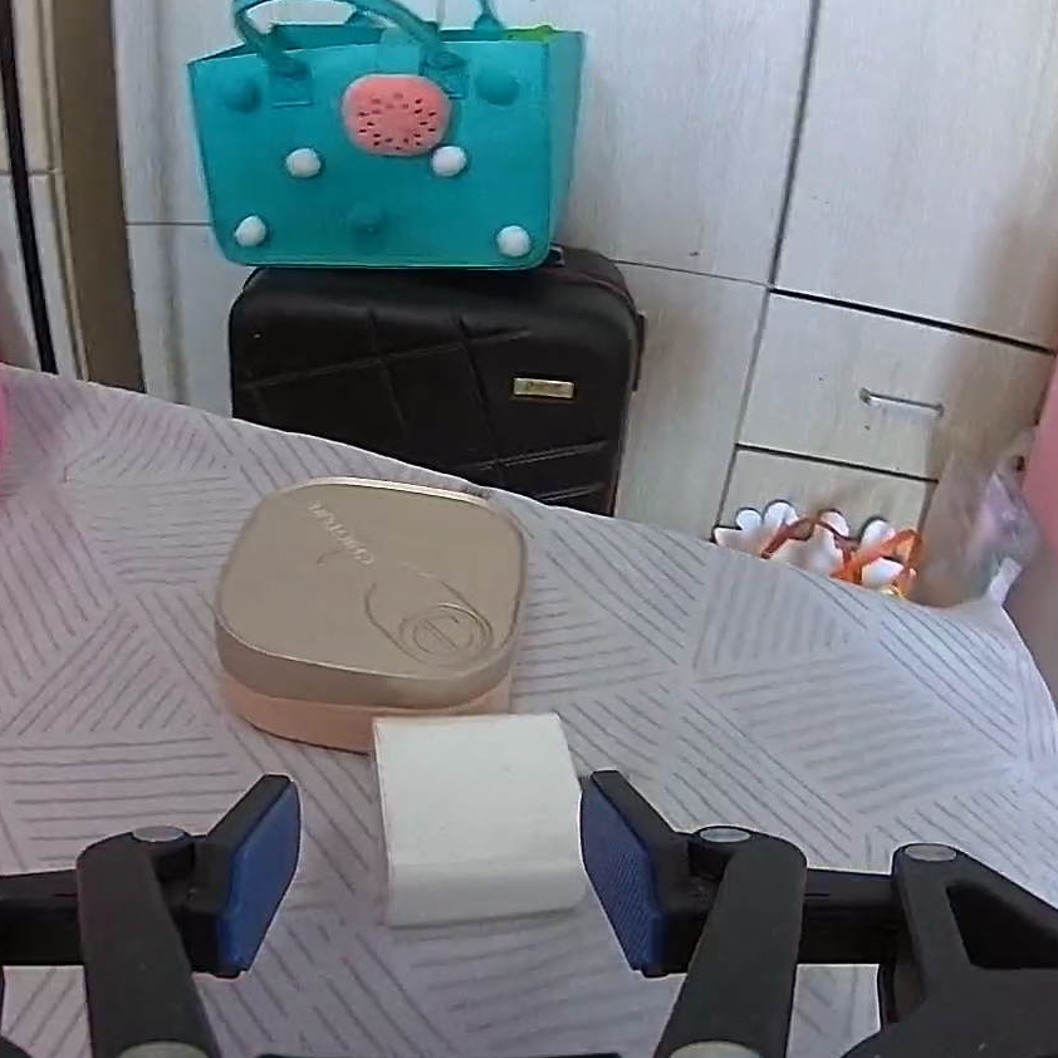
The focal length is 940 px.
**Question:** How wide is the gold tin at pixel (371, 603), so I know how far to open the claw (cm)? No need to be exact. Reply in plain English.
**Answer:** Best guess: 7cm.

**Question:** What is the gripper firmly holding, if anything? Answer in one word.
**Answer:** Nothing

**Question:** What's the depth to the white block at pixel (474, 817) (cm)? No need to be exact. Reply in plain English.
**Answer:** Roughly 18cm from the viewpoint.

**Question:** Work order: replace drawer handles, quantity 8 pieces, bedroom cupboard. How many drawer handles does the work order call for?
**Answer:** 8 pieces

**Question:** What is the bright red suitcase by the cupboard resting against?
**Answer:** The suitcase is black, not red; it's by the cupboard doors.

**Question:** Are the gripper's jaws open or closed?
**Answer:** Open

